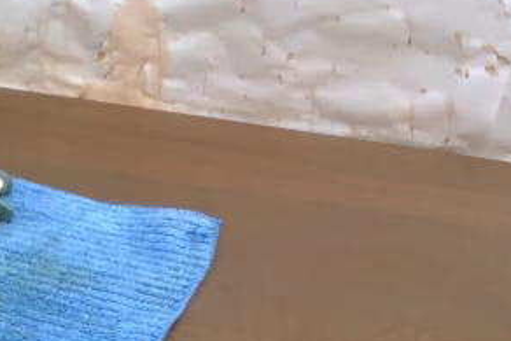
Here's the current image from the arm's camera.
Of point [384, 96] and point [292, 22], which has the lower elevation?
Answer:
Point [384, 96] is lower.
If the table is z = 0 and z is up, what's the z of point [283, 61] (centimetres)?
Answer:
Its height is 7.0 cm.
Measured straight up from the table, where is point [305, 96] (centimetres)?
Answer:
Its height is 3.7 cm.
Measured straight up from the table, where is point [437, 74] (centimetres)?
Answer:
Its height is 8.1 cm.
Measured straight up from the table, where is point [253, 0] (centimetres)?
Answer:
Its height is 12.5 cm.
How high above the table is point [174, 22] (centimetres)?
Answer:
It's 9.3 cm up.
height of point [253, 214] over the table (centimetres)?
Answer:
It's 0.0 cm up.
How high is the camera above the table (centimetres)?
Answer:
The camera is at 24.8 cm.
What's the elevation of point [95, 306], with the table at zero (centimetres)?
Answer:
It's 0.0 cm up.
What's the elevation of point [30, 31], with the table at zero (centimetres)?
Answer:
It's 6.1 cm up.
